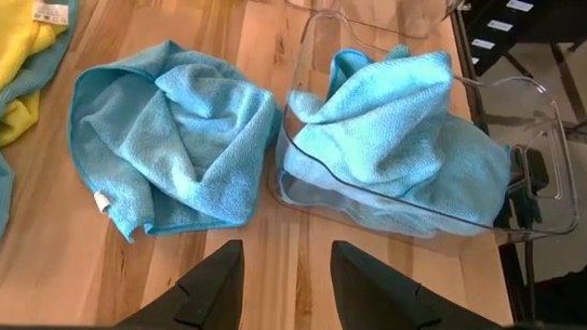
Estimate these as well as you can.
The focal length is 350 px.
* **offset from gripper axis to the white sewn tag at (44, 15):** 22.9cm left, 10.9cm up
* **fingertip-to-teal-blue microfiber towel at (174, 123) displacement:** 9.5cm left, 0.6cm up, 25.3cm forward
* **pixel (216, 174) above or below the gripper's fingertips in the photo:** above
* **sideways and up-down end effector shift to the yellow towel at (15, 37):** 24.6cm left, 8.7cm up
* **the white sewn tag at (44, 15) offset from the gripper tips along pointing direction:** 29.4cm
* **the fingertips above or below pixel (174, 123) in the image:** below
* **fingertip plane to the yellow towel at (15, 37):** 26.7cm
